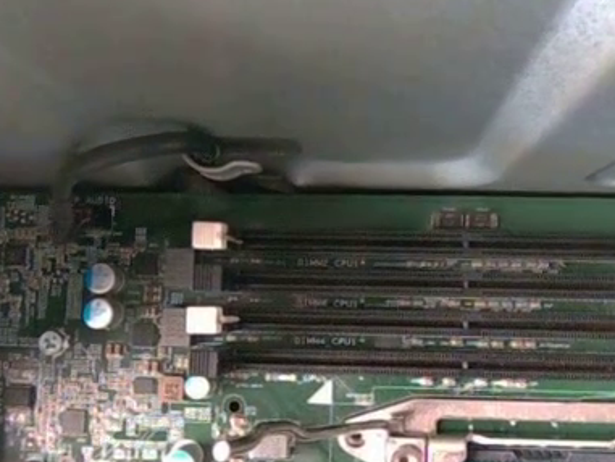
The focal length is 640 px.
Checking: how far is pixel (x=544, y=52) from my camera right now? Around 8.6 cm.
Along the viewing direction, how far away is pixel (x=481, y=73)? Close to 9.7 cm.
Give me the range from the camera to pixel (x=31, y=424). Roughly 17.3 cm.
